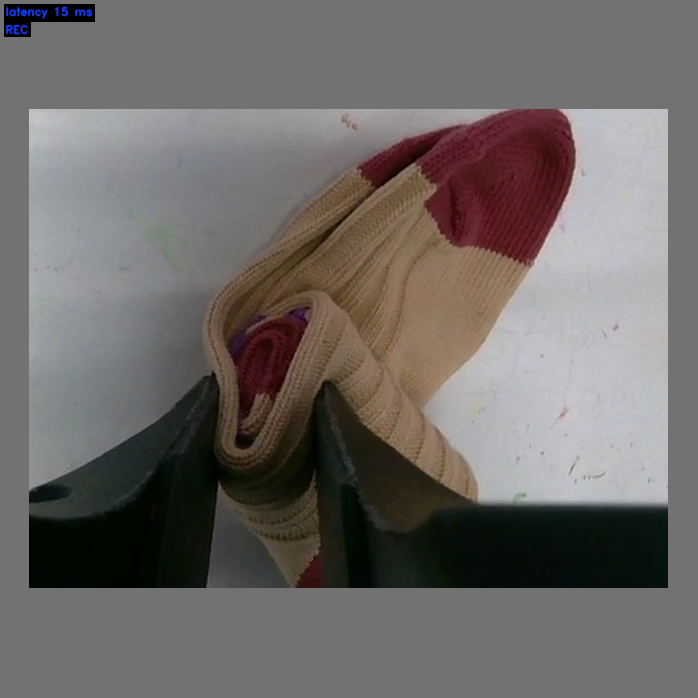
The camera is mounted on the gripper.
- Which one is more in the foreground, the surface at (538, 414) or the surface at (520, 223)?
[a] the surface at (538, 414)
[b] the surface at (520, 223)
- b
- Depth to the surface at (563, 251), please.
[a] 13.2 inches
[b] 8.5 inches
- b
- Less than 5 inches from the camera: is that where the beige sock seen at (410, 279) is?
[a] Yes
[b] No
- b
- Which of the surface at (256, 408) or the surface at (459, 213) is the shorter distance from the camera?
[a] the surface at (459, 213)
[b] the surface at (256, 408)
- b
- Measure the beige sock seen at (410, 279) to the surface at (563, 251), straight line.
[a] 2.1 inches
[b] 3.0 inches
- b
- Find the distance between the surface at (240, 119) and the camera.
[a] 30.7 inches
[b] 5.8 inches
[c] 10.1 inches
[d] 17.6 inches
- b
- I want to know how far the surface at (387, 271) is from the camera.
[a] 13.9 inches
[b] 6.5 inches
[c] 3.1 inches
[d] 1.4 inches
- b
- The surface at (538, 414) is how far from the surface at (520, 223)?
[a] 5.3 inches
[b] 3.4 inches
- b
